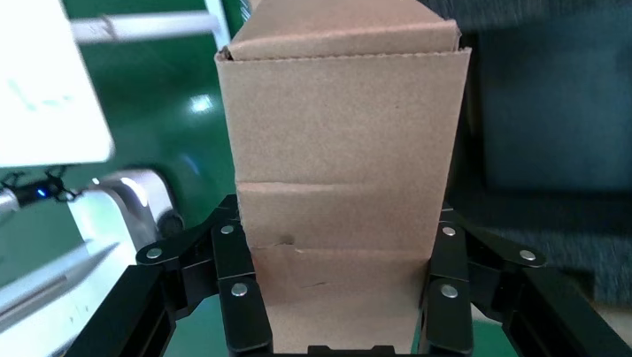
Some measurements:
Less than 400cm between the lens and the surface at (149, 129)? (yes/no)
Yes.

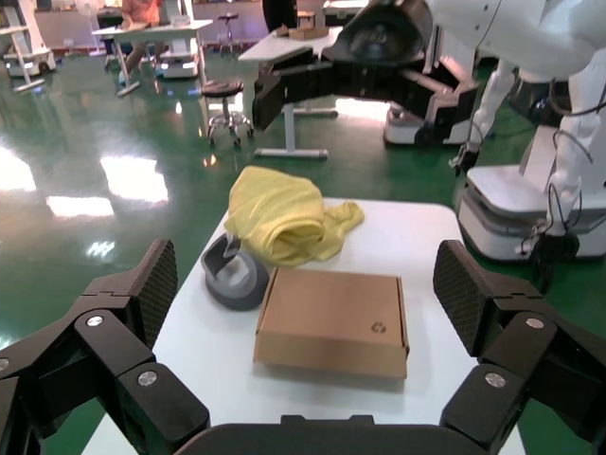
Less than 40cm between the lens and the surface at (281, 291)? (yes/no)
No.

